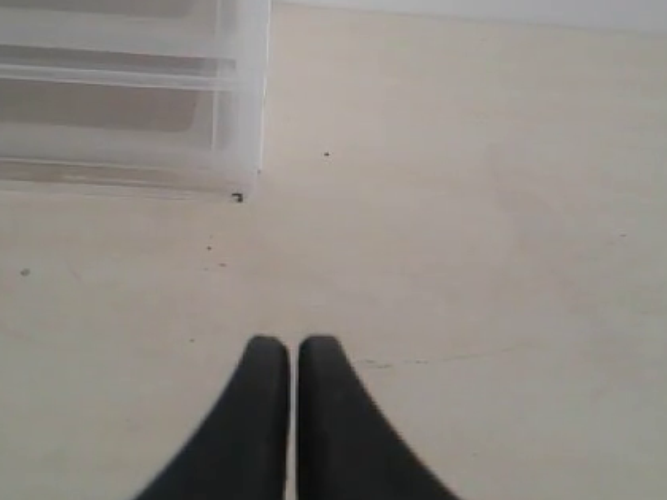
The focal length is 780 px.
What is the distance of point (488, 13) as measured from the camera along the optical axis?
628 mm

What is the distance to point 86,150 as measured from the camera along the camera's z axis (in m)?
0.411

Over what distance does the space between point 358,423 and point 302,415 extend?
0.034ft

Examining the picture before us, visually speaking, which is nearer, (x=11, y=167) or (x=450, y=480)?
(x=450, y=480)

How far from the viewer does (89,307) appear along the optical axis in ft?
1.106

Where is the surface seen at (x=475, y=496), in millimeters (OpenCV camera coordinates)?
(49, 85, 285)

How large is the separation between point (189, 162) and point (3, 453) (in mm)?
182

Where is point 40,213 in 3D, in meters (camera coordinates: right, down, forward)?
(-0.142, -0.018, 0.375)

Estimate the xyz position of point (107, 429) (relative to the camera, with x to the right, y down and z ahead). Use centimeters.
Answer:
(-8.3, 6.5, 29.1)

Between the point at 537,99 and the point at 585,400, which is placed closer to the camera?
the point at 585,400

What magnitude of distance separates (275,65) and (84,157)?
6.64 inches

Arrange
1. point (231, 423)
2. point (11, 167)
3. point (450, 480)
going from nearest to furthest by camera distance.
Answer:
point (231, 423)
point (450, 480)
point (11, 167)

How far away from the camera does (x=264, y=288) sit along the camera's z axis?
356 mm

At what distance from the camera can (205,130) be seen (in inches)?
16.04

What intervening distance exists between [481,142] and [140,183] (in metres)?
0.207

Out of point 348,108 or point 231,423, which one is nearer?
point 231,423

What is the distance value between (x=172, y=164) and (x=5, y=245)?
95mm

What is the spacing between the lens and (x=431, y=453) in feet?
0.974

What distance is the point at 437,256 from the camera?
0.386 m

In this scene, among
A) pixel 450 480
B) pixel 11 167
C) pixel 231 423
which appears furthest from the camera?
pixel 11 167

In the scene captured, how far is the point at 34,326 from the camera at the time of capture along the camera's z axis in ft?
1.070

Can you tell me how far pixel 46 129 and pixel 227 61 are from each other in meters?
0.105

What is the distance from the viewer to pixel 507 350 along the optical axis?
341mm
